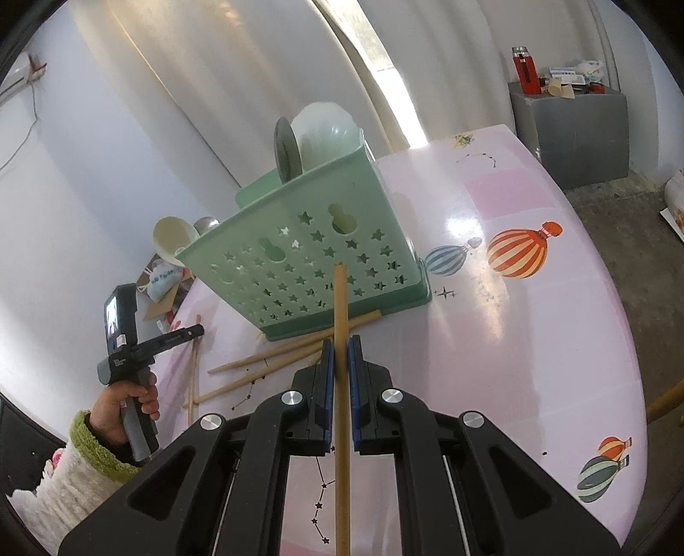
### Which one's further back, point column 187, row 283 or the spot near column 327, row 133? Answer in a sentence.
It's point column 187, row 283.

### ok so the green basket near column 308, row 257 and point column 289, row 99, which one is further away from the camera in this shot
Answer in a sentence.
Point column 289, row 99 is more distant.

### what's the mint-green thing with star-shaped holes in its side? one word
basket

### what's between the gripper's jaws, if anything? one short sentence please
the gripper is holding a thin wooden stick that looks like a chopstick.

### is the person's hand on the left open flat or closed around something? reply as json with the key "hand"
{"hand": "closed"}

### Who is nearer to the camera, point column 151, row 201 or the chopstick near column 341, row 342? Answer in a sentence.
That's the chopstick near column 341, row 342.

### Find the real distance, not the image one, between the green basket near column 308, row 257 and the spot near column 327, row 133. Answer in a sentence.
I get 0.091 m.

